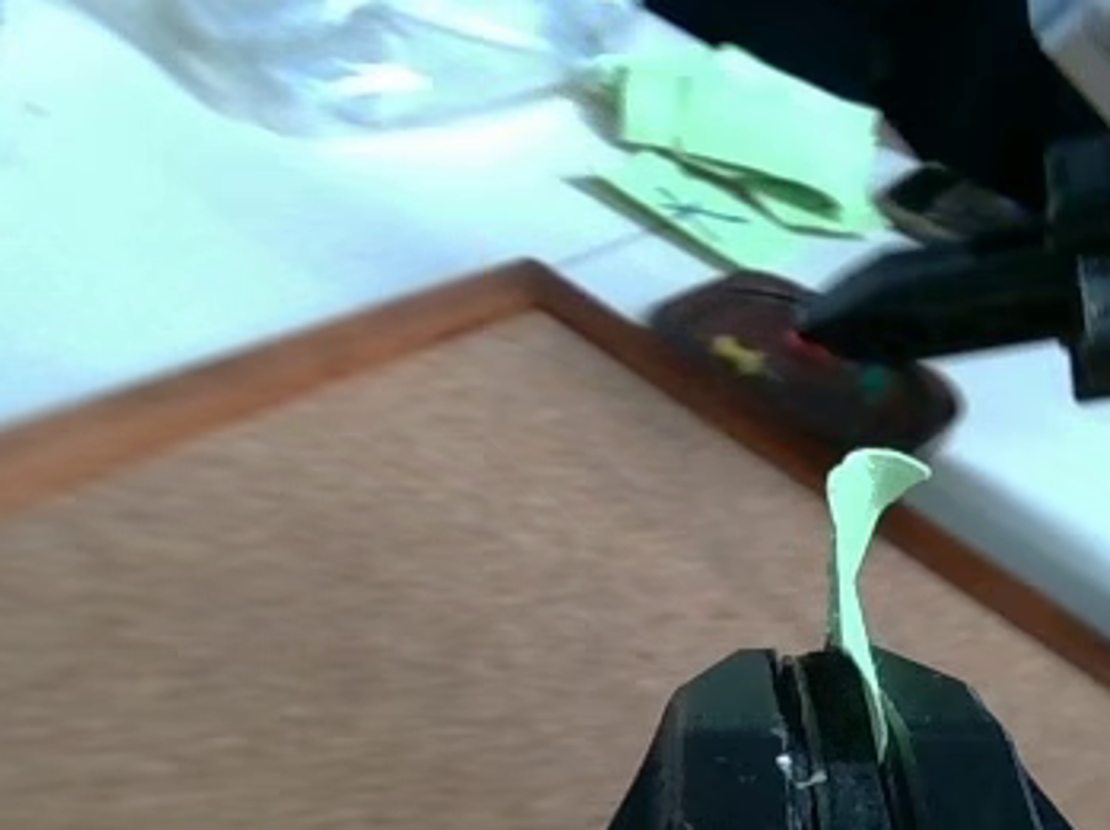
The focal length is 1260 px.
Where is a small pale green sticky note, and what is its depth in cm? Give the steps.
Position in the image: (675, 195)
Opposite edges: (620, 161), (788, 259)
Size in the image = √((788 − 620)² + (259 − 161)²) = 194 px
True size ≈ 7.7 cm
Distance = focal length × true size ÷ size in the image = 1260 × 7.7 ÷ 194 = 50.0 cm
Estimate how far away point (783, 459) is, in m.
0.336
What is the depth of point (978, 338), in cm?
33.4
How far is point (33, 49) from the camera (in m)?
0.389
